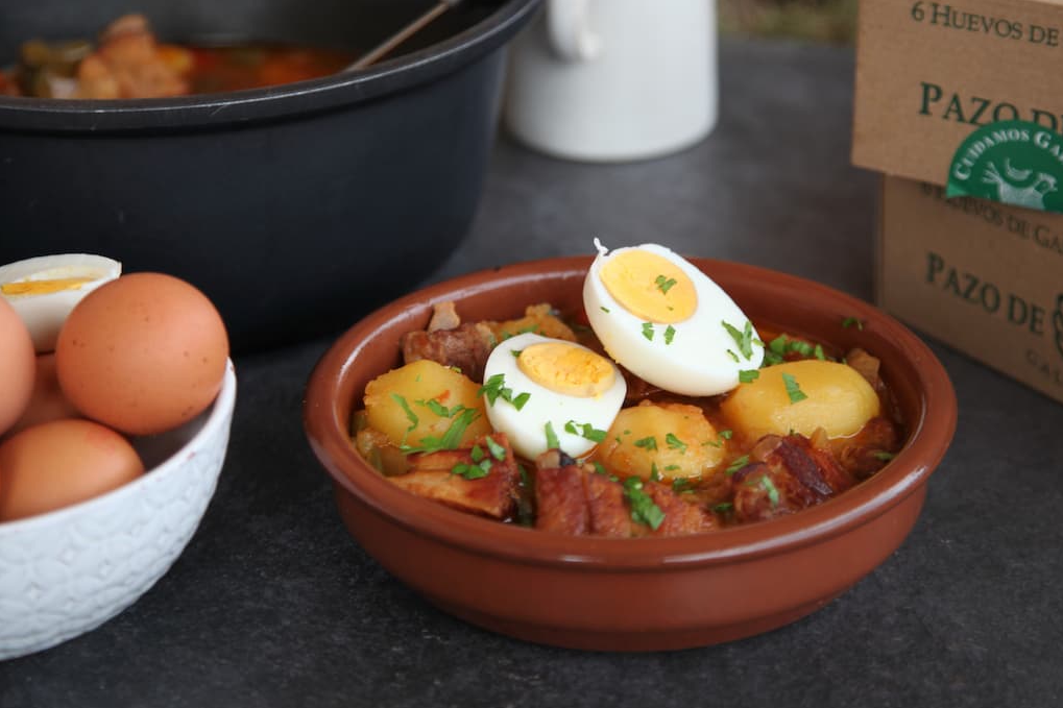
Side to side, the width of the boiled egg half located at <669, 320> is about 3.8 centimeters.
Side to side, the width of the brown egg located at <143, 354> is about 4.5 centimeters.
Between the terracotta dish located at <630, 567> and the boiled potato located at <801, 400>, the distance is 10.2 centimeters.
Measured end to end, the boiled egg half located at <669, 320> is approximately 6.0 centimeters.
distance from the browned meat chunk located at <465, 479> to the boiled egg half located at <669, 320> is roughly 9.0 centimeters
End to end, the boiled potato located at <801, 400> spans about 4.8 centimeters.
